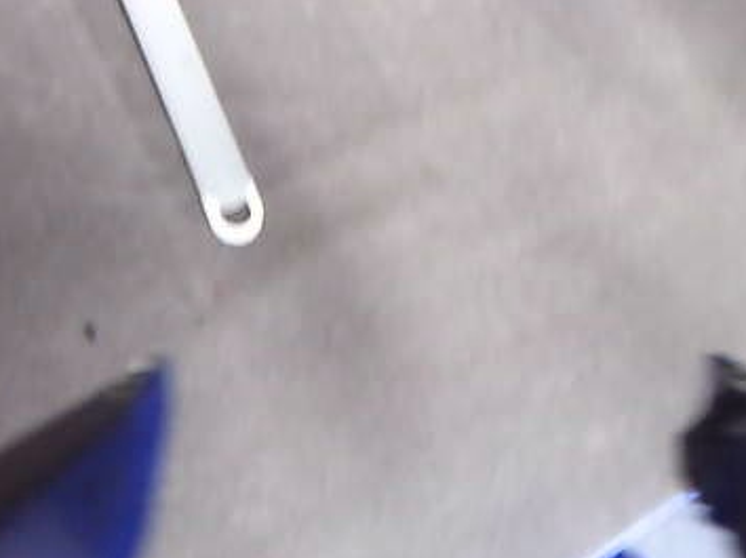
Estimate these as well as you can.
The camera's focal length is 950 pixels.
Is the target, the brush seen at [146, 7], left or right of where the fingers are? Left, I think.
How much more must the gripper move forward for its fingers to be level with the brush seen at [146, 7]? Approximately 24.2 cm.
